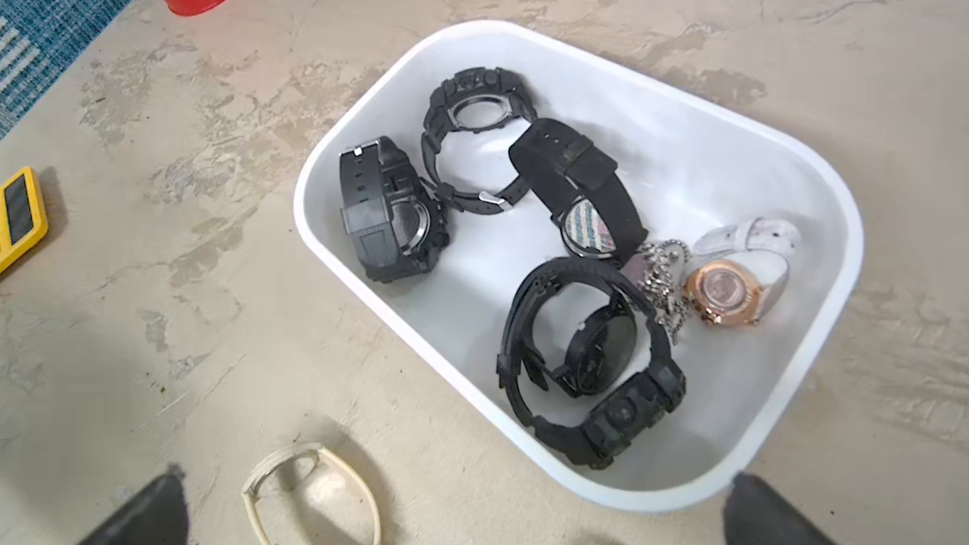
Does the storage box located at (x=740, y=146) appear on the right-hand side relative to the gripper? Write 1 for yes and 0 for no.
1
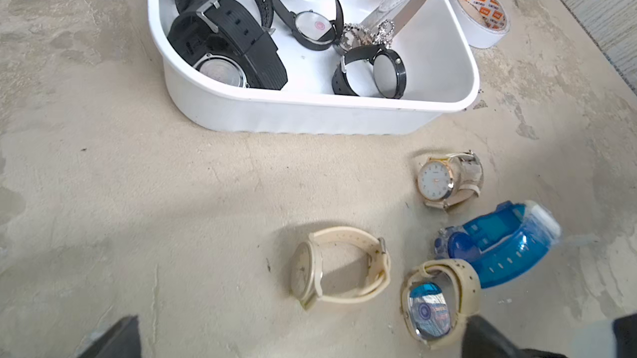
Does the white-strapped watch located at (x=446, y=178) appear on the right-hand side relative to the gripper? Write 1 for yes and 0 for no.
1
